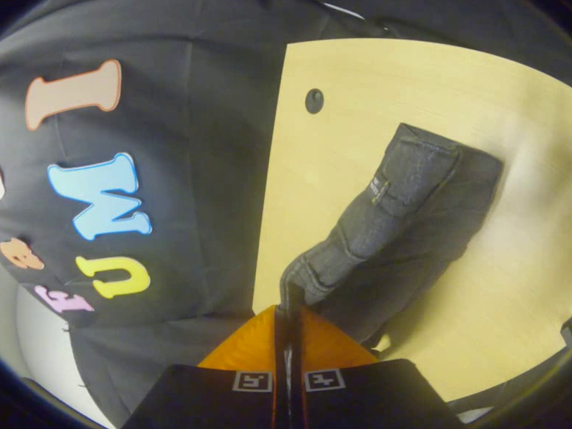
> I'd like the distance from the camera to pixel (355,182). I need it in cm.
38.9 centimetres
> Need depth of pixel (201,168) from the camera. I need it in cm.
66.7 centimetres
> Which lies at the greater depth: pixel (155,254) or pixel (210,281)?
pixel (210,281)
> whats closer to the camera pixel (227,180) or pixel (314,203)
pixel (314,203)
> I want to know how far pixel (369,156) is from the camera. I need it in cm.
34.9 centimetres
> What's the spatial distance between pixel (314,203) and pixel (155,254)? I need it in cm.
66.4 centimetres
